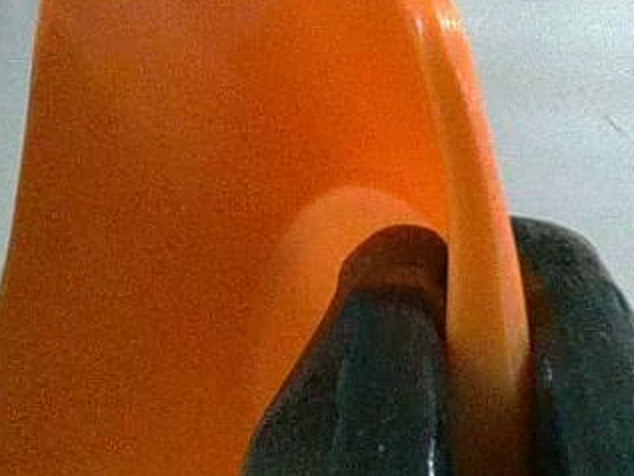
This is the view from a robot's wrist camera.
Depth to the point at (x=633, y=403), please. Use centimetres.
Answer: 6.0 centimetres
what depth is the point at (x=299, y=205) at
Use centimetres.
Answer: 14.9 centimetres
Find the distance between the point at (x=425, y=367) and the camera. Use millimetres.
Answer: 64 millimetres
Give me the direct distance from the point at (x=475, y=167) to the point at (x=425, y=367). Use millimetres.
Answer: 18 millimetres
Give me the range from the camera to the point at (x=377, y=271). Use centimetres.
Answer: 7.6 centimetres
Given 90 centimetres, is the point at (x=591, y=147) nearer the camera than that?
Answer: yes
